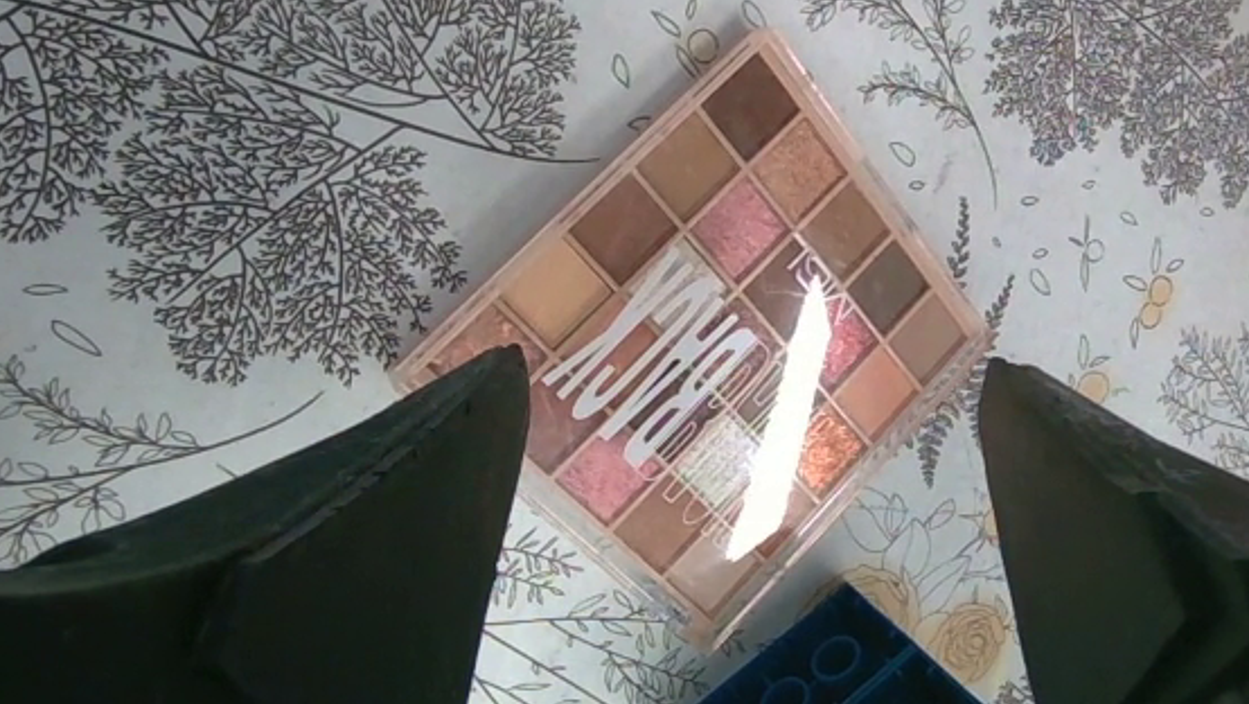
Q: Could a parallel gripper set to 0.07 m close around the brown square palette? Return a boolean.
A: false
